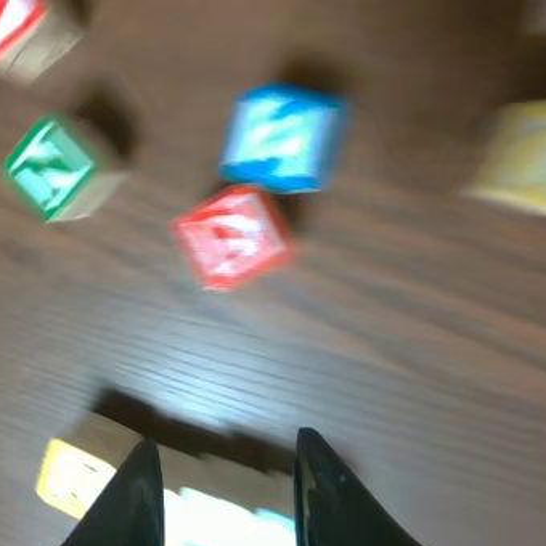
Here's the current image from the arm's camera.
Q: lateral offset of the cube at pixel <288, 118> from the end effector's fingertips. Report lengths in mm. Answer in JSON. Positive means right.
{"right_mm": 24}
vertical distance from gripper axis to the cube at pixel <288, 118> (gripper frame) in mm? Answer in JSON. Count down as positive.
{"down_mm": -50}
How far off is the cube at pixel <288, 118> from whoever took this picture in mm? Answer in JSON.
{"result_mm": 171}
